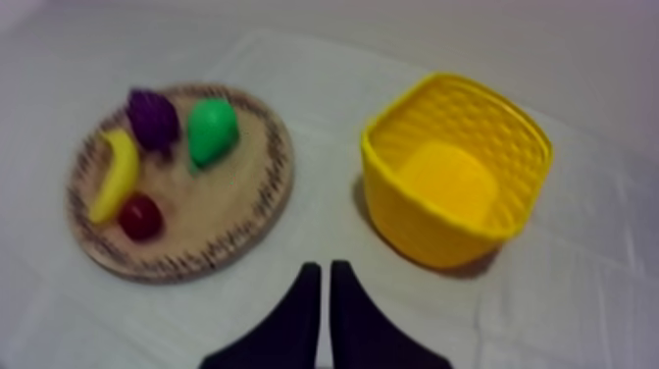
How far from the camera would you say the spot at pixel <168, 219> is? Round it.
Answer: 16 inches
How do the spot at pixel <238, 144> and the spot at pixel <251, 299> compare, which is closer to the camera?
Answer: the spot at pixel <251, 299>
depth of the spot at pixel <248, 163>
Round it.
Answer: 18 inches
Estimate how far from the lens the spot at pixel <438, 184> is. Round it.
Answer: 19 inches
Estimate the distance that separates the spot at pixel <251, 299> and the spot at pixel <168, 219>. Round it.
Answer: 5 inches
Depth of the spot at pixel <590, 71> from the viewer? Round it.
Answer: 21 inches
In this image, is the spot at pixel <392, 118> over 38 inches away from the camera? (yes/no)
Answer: no
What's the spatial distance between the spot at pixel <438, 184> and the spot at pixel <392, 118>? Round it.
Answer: 5 inches
